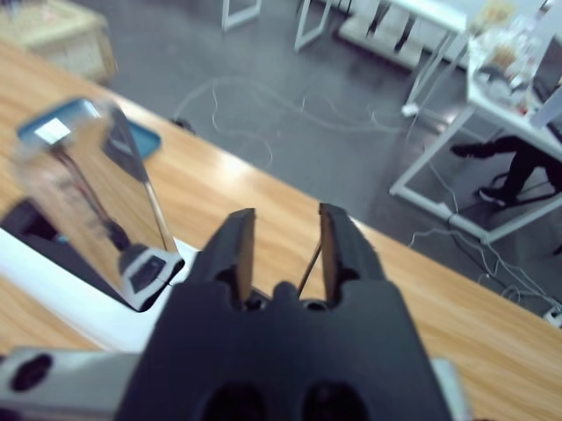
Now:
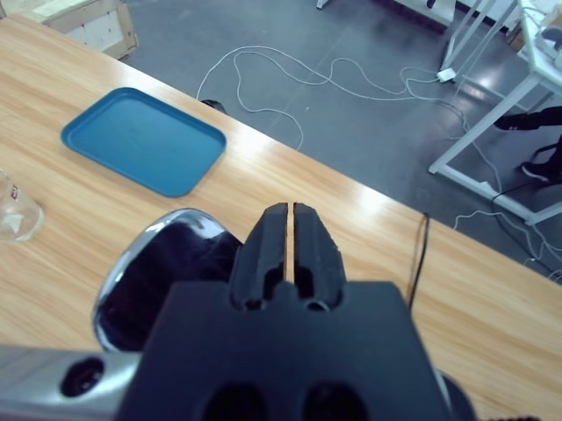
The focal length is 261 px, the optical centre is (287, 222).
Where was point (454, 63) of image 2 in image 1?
[417, 99]
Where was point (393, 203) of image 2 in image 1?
[306, 198]
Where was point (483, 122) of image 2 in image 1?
[432, 147]
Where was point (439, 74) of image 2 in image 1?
[403, 109]
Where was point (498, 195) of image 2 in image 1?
[454, 214]
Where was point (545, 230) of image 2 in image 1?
[500, 249]
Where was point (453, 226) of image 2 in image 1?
[409, 243]
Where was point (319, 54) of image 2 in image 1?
[293, 88]
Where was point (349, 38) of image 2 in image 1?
[322, 75]
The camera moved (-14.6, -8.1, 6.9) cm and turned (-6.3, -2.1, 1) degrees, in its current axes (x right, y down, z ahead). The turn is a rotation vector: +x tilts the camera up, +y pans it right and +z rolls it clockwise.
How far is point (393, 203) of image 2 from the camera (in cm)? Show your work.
Same point in image 1: (306, 198)
Lens distortion: small
With the camera's turn undone = (306, 198) rotated by (6.3, 2.1, -1) degrees = (315, 168)
Shift in x = 315 − 393 = -78 px
Pixels from centre = 315 − 287 = 28 px
Depth = (focal length × move right − pixels from centre × move ahead) / shift = (261 × (-14.6) − 28 × 6.9) / (-78) = (-3810.6 − 193.2) / (-78) = -4003.8 / (-78) = 51.3 cm
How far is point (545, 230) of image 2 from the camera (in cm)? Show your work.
Same point in image 1: (500, 249)
Lens distortion: too large to triangulate
Estimated depth ≈ 165.9 cm
